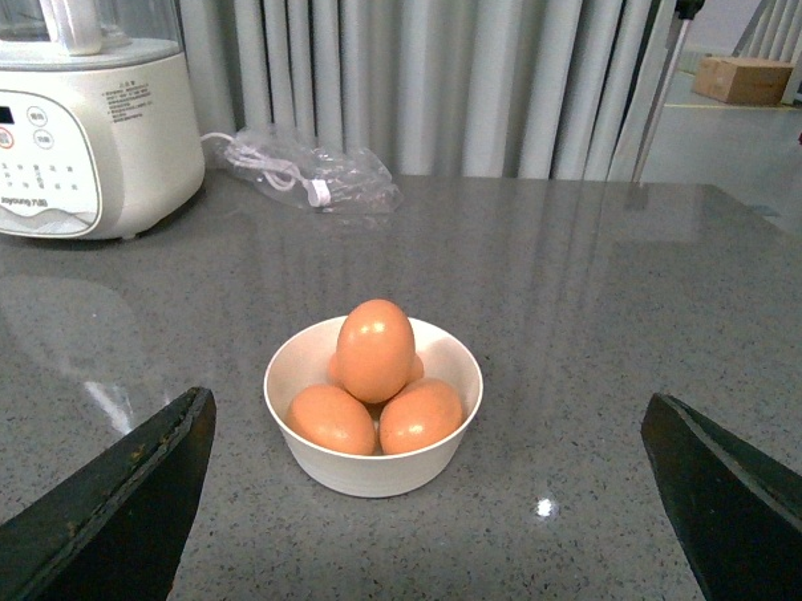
What is the Euclidean distance from the gripper fingertips to the egg @ (375,349)?
177 mm

Gripper-to-round white bowl @ (373,462) alignment offset, please.
left 10 mm, down 123 mm

How far should I advance the hand so its fingertips are level with the round white bowl @ (373,462)?
97 mm

